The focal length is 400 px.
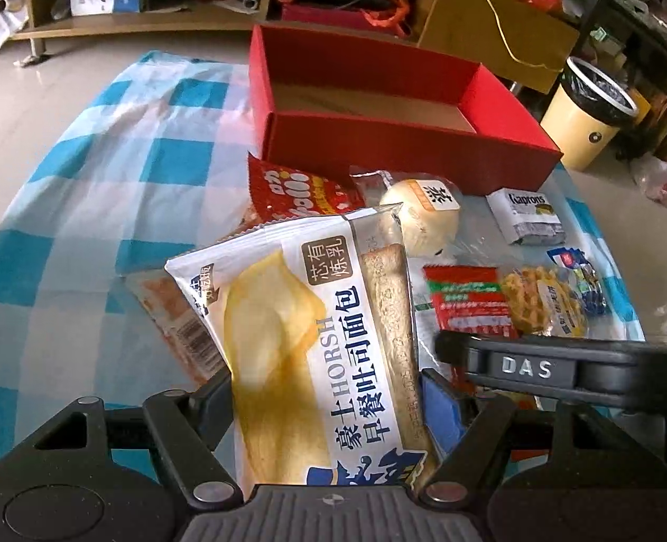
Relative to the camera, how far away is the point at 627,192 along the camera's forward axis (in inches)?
41.27

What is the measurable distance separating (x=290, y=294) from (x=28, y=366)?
0.19m

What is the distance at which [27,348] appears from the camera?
0.19 m

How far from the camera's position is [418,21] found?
0.88m

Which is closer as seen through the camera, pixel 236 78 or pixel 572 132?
pixel 236 78

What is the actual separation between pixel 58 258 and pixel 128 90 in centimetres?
21.8

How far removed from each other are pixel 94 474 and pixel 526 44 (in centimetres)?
114.9

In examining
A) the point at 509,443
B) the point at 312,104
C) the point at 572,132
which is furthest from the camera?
the point at 572,132

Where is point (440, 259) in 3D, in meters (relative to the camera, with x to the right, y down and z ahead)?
(0.078, -0.008, 0.281)

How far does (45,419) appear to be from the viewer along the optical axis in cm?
17.3

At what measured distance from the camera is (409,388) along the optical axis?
0.13 metres

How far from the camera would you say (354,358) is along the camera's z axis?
13.1cm

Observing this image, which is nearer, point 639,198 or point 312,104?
point 312,104

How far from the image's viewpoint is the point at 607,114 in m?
0.80

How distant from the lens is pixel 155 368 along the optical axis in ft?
0.69

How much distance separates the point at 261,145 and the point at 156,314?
14.4cm

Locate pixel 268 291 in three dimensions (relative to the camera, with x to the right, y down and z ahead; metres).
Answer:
(-0.022, 0.007, 0.134)

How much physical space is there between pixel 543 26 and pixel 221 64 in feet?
2.85

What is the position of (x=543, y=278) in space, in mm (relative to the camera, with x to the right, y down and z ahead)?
(169, 5, 288)

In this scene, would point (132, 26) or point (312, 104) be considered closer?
point (312, 104)

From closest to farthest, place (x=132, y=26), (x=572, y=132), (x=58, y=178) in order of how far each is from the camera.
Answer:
(x=58, y=178) < (x=132, y=26) < (x=572, y=132)

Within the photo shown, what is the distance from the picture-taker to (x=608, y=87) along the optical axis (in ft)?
2.90

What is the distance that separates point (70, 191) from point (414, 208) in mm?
262
